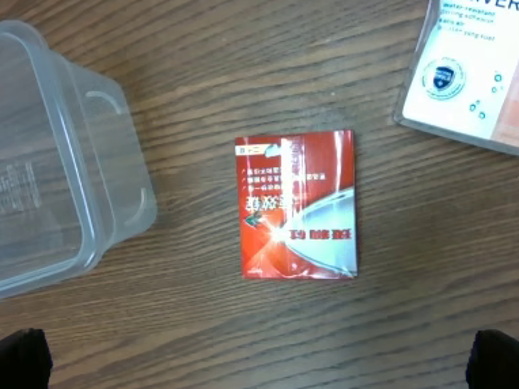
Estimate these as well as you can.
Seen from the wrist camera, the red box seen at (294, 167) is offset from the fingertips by 2.3 centimeters right.
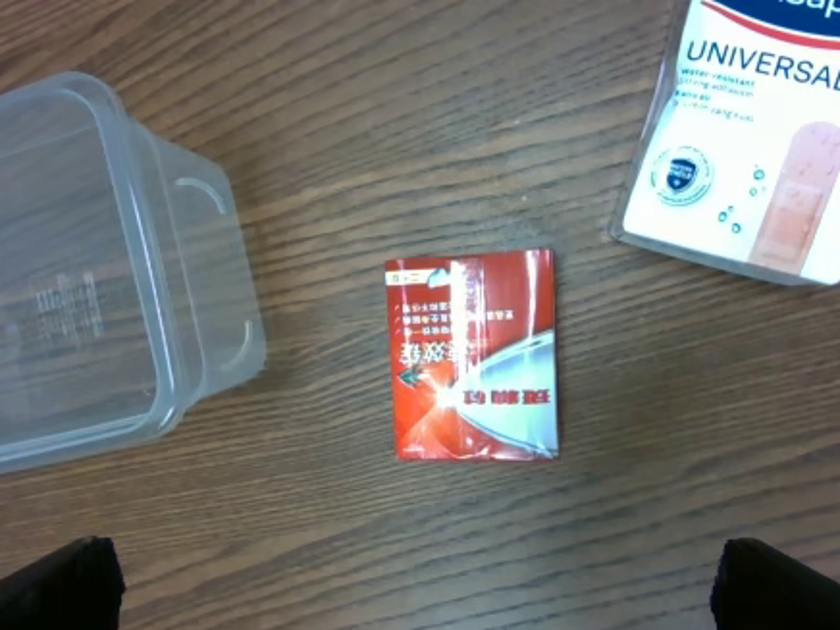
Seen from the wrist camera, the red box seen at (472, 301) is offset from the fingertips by 2.5 centimeters right.
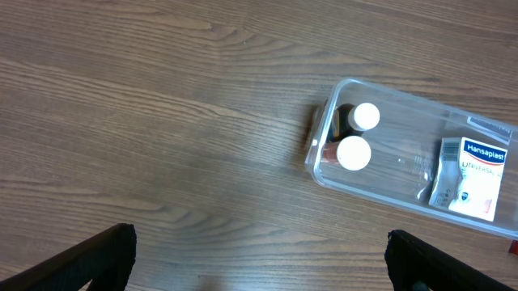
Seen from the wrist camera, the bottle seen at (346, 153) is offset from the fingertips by 8.7 centimeters right.
